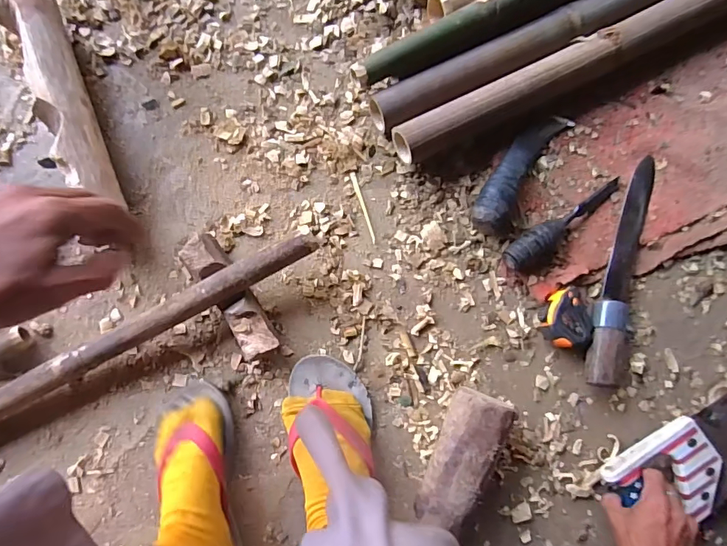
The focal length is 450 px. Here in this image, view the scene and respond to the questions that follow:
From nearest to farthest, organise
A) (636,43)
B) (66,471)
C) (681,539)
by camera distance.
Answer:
(681,539) < (66,471) < (636,43)

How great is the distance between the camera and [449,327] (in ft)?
1.910

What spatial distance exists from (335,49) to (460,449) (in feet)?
1.754

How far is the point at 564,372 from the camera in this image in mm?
578

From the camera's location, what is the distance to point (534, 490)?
0.555 metres

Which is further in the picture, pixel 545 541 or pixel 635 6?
pixel 635 6

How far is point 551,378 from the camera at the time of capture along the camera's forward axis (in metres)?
0.579

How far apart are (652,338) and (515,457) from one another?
9.29 inches

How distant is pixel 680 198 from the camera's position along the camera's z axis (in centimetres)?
61.7

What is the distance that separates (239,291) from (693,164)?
615mm

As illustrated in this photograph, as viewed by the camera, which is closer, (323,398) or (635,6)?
(323,398)

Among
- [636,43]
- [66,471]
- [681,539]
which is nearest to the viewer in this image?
[681,539]

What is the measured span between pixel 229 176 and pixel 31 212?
0.362 meters

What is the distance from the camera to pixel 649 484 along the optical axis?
504mm

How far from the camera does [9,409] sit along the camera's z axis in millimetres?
496

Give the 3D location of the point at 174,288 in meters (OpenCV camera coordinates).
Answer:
(-0.244, 0.021, 0.563)

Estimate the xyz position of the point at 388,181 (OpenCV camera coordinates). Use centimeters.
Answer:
(3.2, -12.0, 60.3)

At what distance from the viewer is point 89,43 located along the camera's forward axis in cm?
58.4

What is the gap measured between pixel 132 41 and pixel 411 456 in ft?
2.112

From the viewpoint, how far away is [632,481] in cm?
52.4

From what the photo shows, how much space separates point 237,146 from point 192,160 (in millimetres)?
62

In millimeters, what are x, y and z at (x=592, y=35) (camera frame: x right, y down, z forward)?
(289, -300, 600)

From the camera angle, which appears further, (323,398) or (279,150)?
(279,150)
